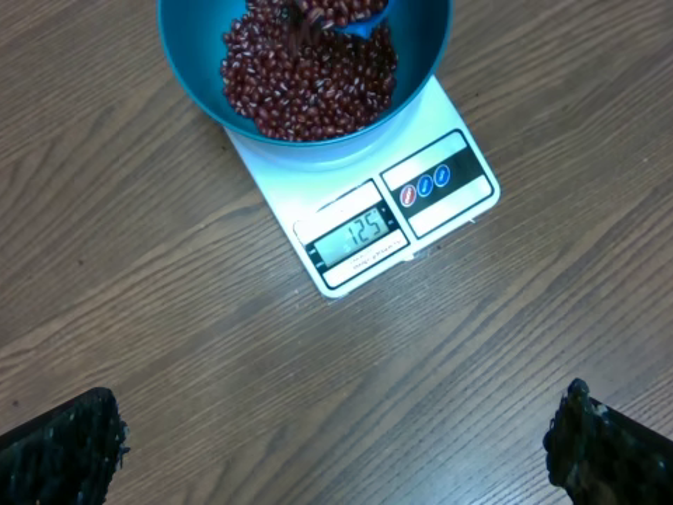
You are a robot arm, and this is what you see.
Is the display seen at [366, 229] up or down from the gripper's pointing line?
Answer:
In gripper coordinates, pointing straight at the display seen at [366, 229] requires the gripper to move down.
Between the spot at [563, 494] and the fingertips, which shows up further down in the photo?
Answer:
In the photo, the spot at [563, 494] appears further down.
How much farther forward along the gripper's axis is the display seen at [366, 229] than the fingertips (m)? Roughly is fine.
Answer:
The approach depth from the fingertips to the display seen at [366, 229] is about 0.24 m.
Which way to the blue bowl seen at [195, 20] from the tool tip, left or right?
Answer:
Aligning the TCP with the blue bowl seen at [195, 20] requires a shift to the left.
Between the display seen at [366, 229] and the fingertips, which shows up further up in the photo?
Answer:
The display seen at [366, 229] is further up in the photo.
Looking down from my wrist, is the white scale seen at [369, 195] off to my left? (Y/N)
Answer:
N
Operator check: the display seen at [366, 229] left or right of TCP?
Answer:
Relative to my fingers, the display seen at [366, 229] is on my right.
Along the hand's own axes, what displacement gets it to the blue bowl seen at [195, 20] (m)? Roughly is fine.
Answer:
Measured from the fingertips in the tool frame, the blue bowl seen at [195, 20] lies 0.10 m left, 0.08 m up and 0.25 m forward.
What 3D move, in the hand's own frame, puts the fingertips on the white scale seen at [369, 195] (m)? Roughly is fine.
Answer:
In the end effector's own frame, reaching the white scale seen at [369, 195] takes a move of 0.02 m right, 0.04 m down and 0.25 m forward.
